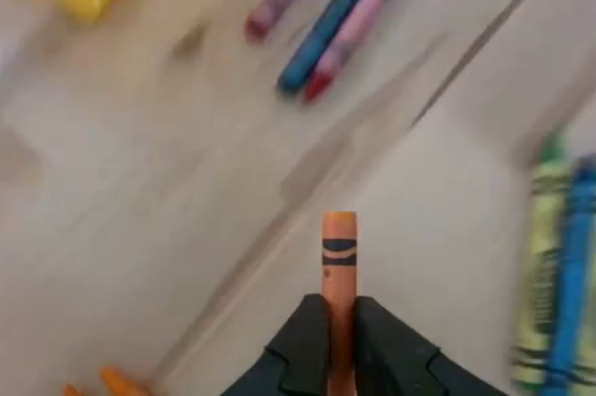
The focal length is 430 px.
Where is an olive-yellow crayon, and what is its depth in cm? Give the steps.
Position in the image: (553, 172)
Endpoints: (527, 387), (556, 132)
Size in pixels = √((556 - 527)² + (387 - 132)²) = 257 px
Physical size ≈ 9.3 cm
Distance = focal length × physical size / size in pixels = 430 × 9.3 / 257 = 15.6 cm
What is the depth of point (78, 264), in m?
0.151
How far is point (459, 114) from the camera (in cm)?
15.8
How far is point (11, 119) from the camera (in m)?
0.155
